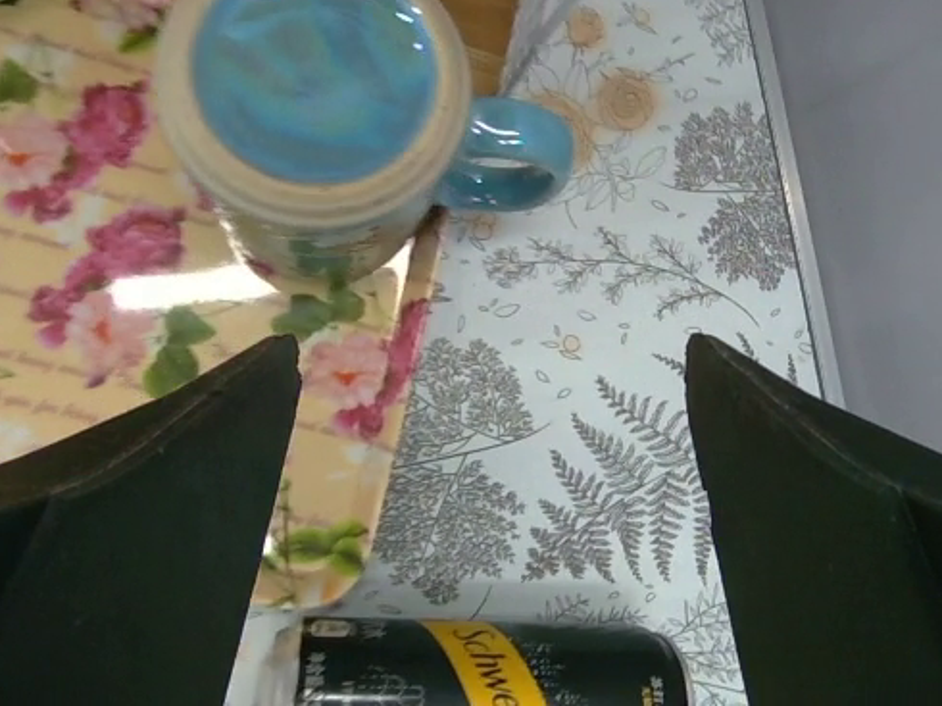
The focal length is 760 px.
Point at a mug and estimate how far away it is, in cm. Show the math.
Location: (318, 108)
Edge pixels: (179, 161), (465, 47)
Apparent span = sqrt((465 - 179)**2 + (161 - 47)**2) = 308 px
Real span ~ 8.1 cm
Depth = focal length * real span / apparent span = 760 * 8.1 / 308 = 20.0 cm
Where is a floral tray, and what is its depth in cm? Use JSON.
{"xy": [62, 277], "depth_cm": 28.1}
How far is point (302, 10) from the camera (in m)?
0.199
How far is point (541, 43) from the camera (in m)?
0.344
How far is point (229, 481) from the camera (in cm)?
11.0
